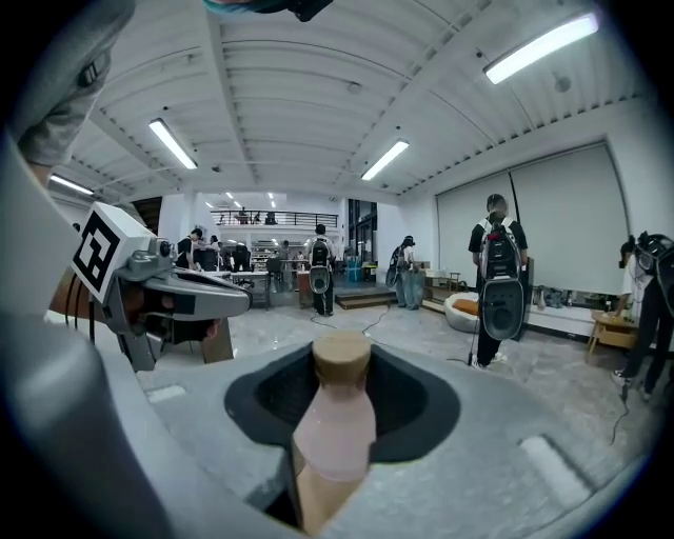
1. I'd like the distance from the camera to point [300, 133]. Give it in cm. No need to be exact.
The camera is 204 centimeters from point [300, 133].
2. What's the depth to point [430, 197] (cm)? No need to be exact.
Depth: 350 centimeters.
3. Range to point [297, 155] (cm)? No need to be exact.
I'd estimate 262 centimeters.
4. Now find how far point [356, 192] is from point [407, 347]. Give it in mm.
Roughly 3906 millimeters in a straight line.
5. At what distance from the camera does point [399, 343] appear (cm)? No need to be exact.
The camera is 192 centimeters from point [399, 343].
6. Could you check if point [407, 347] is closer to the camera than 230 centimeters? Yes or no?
Yes.
